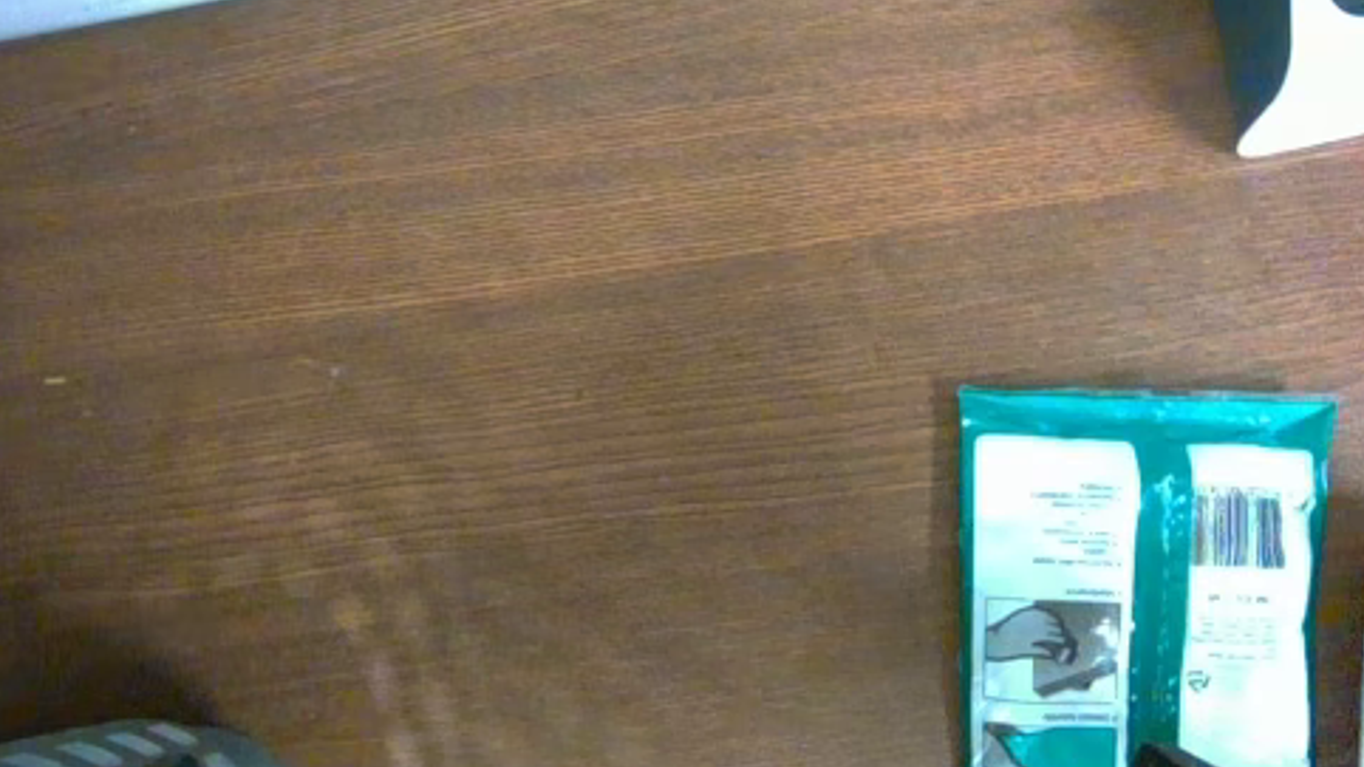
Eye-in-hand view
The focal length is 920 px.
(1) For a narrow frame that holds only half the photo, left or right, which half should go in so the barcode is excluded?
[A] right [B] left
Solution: B
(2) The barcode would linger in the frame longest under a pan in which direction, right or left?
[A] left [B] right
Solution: B
